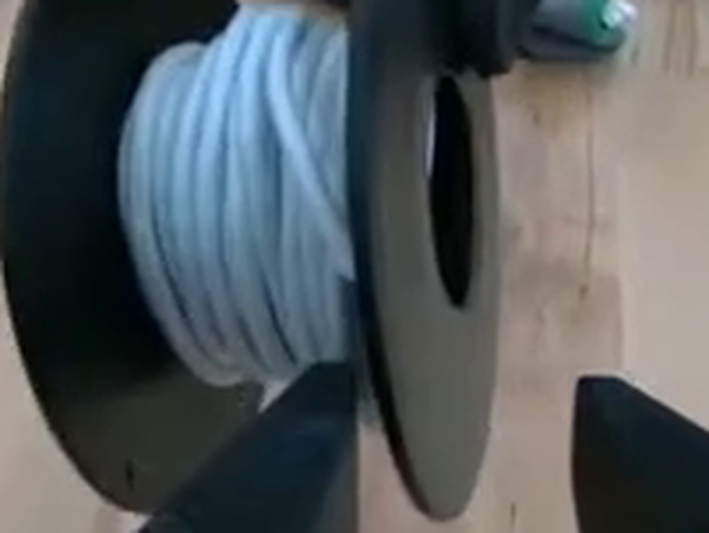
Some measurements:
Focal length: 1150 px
<question>The surface at x=530, y=174 is how far from the camera? I need it in inches. No need to be exact.</question>
<answer>17</answer>
<question>How far back from the lens is the surface at x=68, y=404? I need it in inches. No need to be exact.</question>
<answer>5</answer>
<question>What depth does the camera see the surface at x=216, y=485 at? I need it in inches. No need to be exact.</question>
<answer>3</answer>
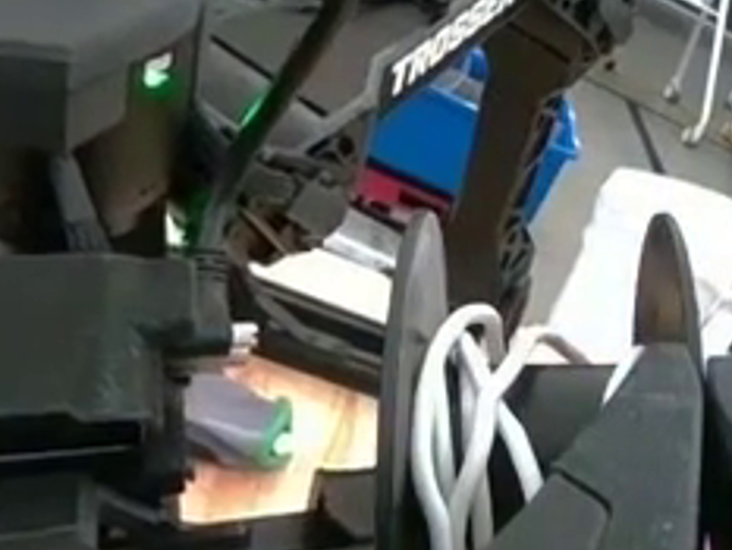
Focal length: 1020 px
<question>The surface at x=516, y=532 is how far from the camera? I need it in inches. No need to be exact.</question>
<answer>3</answer>
<question>How far back from the lens is the surface at x=61, y=224? I need it in inches. No need to be exact.</question>
<answer>10</answer>
<question>What depth does the camera see the surface at x=10, y=45 at? I need it in inches. No need to be exact.</question>
<answer>9</answer>
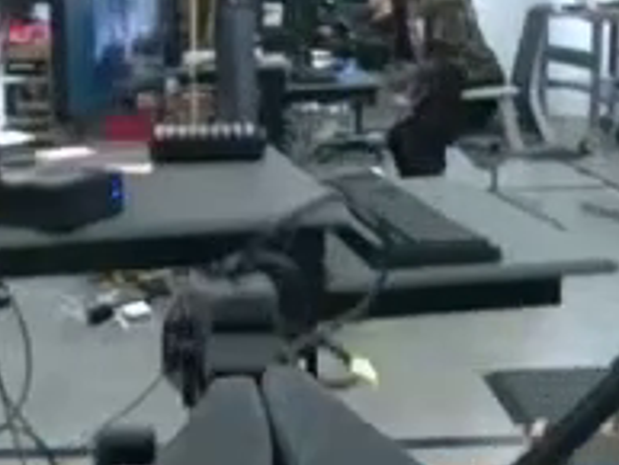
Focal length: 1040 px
<question>The surface at x=437, y=376 is how far from the camera? I need it in inches. No need to be exact.</question>
<answer>119</answer>
<question>How far back from the lens is the surface at x=431, y=258? I need it in inches. No need to be exact.</question>
<answer>48</answer>
<question>What depth does the camera see the surface at x=88, y=181 at? I need it in inches. No need to be exact.</question>
<answer>43</answer>
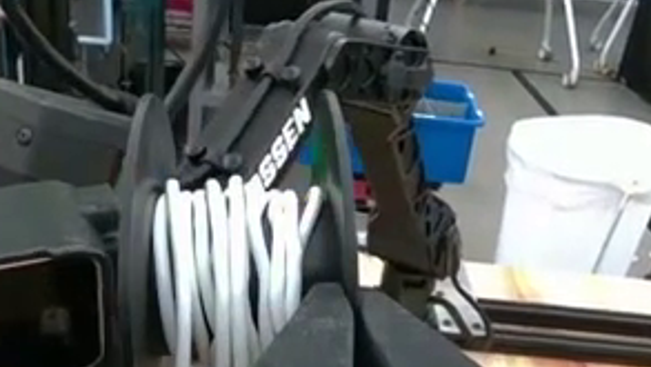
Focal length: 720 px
<question>The surface at x=618, y=192 is how far from the camera? I need it in inches. No need to be exact.</question>
<answer>70</answer>
<question>How far back from the lens is the surface at x=103, y=41? I need it in inches. No need to be exact.</question>
<answer>94</answer>
<question>What depth does the camera see the surface at x=641, y=212 at? I need it in inches. No need to be exact.</question>
<answer>74</answer>
